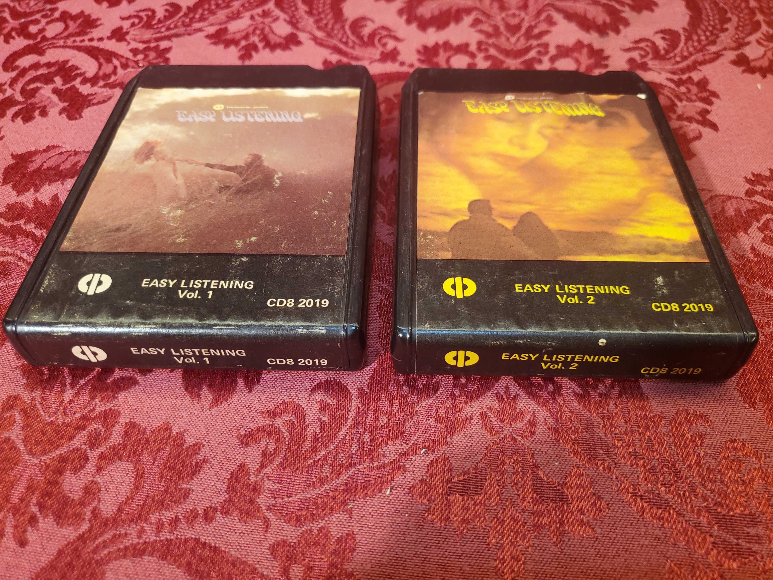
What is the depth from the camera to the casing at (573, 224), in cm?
21.2
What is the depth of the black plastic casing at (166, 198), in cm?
21.3
